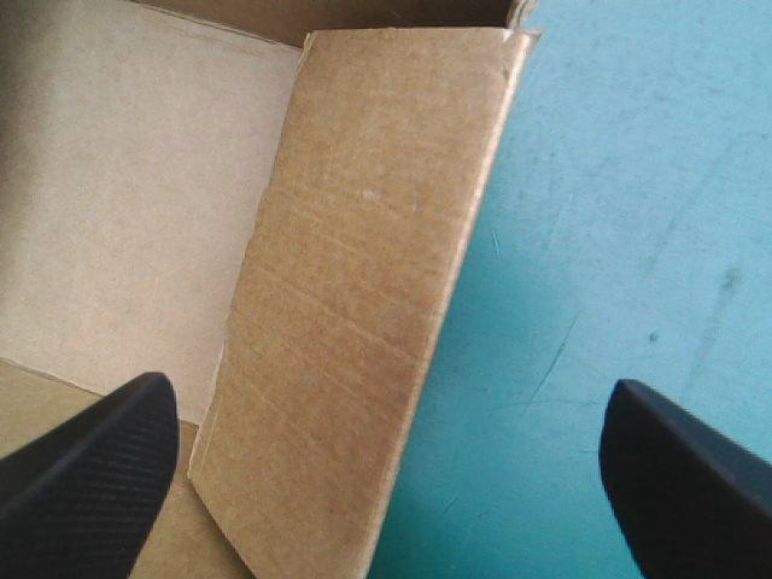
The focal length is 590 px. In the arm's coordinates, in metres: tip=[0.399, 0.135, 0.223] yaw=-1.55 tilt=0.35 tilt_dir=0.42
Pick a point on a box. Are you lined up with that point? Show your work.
Box: at (151, 121)
Going straight down, the gripper lands at: (405, 384)
Gap right in the picture ≈ -0.127 m
Gap up in the picture ≈ 0.088 m
Picture right, in the arm's axes = (cos(yaw), sin(yaw)) = (cos(-1.55), sin(-1.55)) = (0.021, -1.000)
Picture up, in the arm's axes = (-sin(yaw), cos(yaw)) = (1.000, 0.021)
Move = gap right · picture right + gap up · picture up = -0.127 · (0.021, -1.000) + 0.088 · (1.000, 0.021) = (0.085, 0.129) m
Target = tip + move = (0.399, 0.135) + (0.085, 0.129) = (0.484, 0.264) m
Length of the move = √(0.085² + 0.129²) = 0.154 m
Lined up (within 0.02 m)? 0.154 ≥ 0.02, so no
